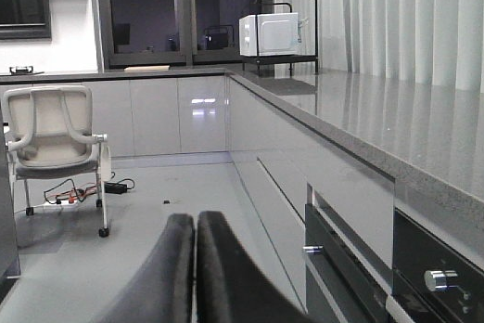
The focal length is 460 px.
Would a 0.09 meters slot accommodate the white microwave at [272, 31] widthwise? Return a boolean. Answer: false
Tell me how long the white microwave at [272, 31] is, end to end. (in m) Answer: about 0.37 meters
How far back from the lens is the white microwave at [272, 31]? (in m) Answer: about 2.66 meters
